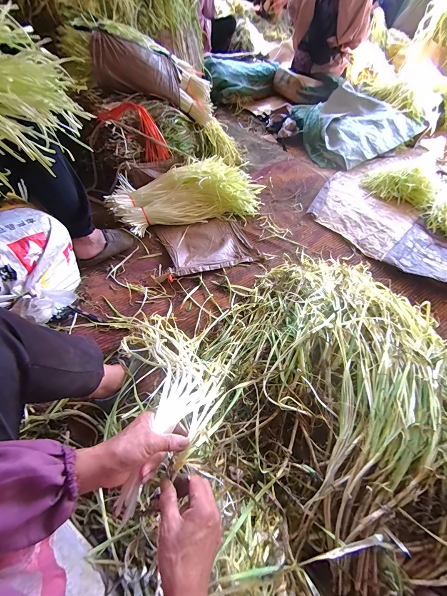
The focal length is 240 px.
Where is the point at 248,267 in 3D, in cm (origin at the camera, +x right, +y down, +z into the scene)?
(9.4, -11.5, 92.9)

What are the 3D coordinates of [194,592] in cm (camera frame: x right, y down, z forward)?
(-2.9, 29.2, 24.1)

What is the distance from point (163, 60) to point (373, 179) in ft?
3.732

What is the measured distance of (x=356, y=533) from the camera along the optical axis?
43.7cm

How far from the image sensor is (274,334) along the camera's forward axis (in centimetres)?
68.1

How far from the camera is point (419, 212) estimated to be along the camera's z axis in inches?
46.69

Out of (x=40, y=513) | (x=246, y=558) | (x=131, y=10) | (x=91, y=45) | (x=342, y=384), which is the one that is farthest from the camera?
(x=131, y=10)

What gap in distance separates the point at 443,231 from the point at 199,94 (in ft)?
4.361

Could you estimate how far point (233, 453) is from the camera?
52.6 cm

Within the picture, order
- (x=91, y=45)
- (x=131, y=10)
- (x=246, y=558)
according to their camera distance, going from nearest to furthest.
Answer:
(x=246, y=558) < (x=91, y=45) < (x=131, y=10)

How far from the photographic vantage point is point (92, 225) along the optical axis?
2.701 ft

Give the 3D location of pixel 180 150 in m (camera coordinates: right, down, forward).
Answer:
(-0.196, -0.666, 1.098)

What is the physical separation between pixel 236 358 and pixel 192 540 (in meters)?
0.432

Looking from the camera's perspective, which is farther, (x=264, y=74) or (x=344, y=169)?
(x=264, y=74)

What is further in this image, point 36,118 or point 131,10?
point 131,10

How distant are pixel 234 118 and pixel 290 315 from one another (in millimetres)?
1659

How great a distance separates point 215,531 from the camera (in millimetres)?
280

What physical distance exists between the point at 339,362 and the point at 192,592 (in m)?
0.513

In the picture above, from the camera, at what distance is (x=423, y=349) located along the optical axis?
680 mm

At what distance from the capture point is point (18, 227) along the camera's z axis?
24.48 inches

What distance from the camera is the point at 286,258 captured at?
3.185 ft

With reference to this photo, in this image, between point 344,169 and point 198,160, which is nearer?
point 198,160

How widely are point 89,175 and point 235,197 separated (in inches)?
27.62
